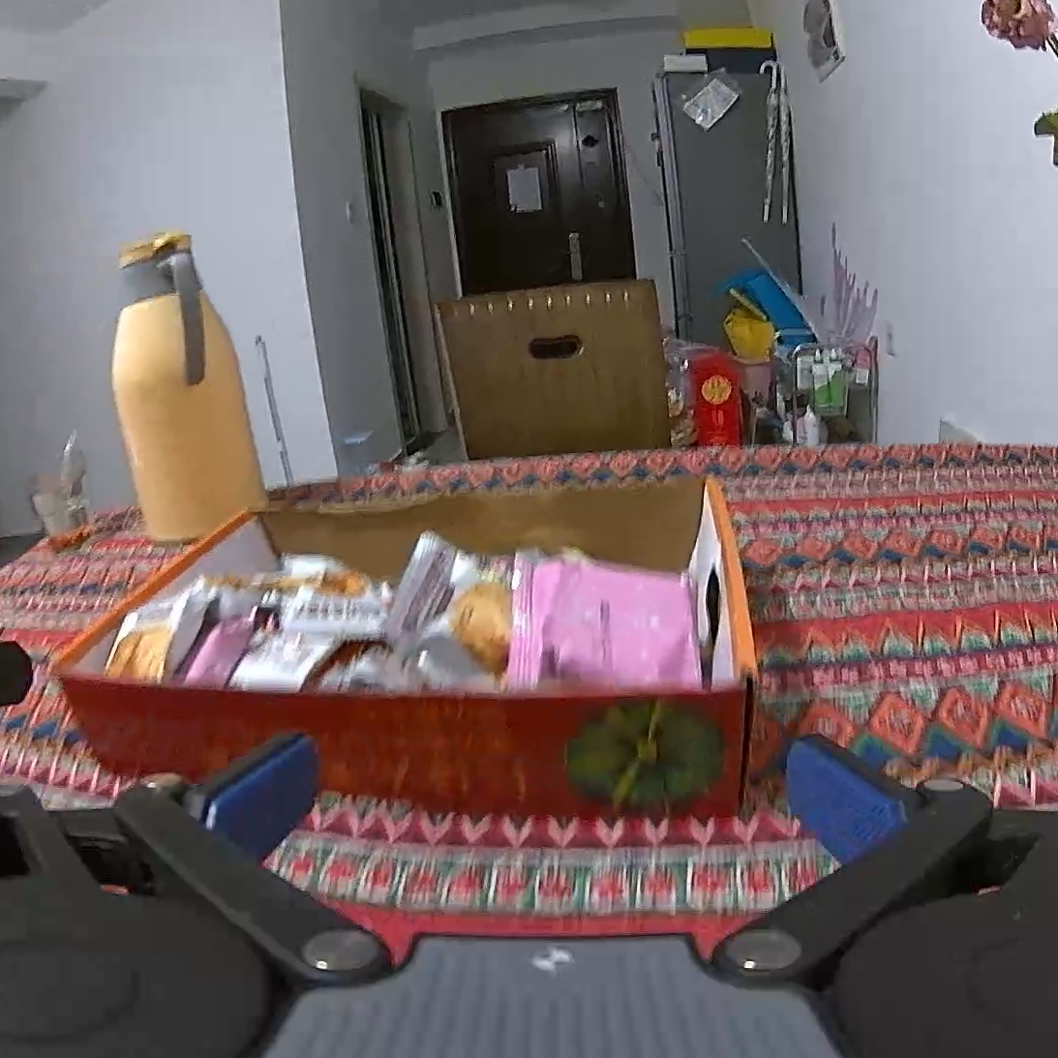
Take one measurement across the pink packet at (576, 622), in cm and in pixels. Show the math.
Physical size ≈ 8.0 cm
Edges: (512, 622), (695, 622)
Size in pixels = 695 - 512 = 183 px
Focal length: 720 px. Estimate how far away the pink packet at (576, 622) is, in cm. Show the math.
Depth = focal length × physical size / size in pixels = 720 × 8.0 / 183 = 31.5 cm
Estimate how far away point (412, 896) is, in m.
0.248
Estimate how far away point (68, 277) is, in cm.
259.9
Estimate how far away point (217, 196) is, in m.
2.434
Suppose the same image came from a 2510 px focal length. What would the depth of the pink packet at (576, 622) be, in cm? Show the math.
Depth = focal length × physical size / size in pixels = 2510 × 8.0 / 183 = 109.7 cm
